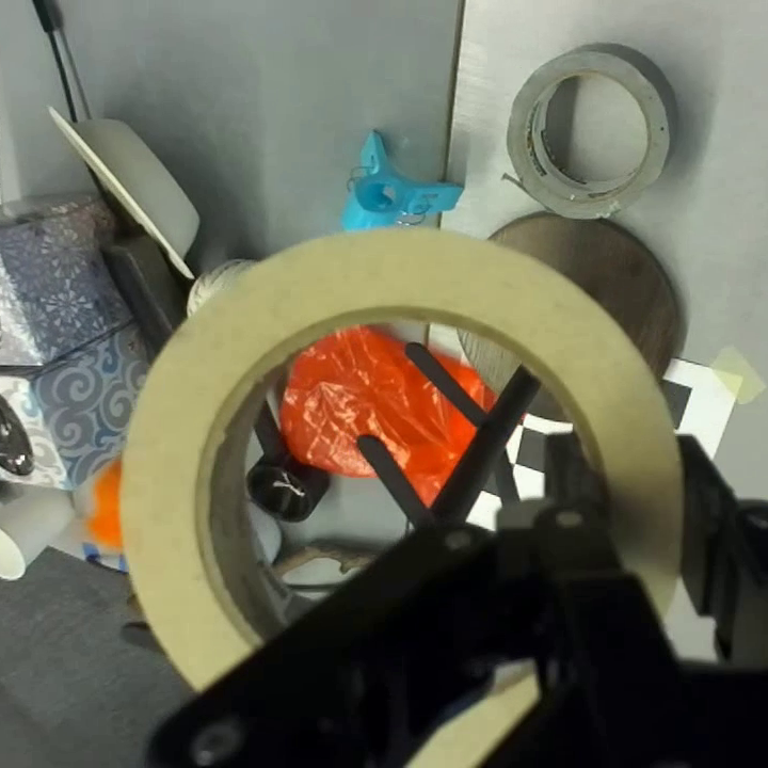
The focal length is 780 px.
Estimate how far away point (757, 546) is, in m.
0.12
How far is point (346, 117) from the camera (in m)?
0.59
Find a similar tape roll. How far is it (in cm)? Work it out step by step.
Position in the image: (577, 198)
Edges: (589, 46), (589, 218)
Apparent size = 218 − 46 = 172 px
Actual size ≈ 10.3 cm
Distance from the camera = focal length × actual size ÷ apparent size = 780 × 10.3 ÷ 172 = 46.7 cm
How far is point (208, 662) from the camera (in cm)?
15.0
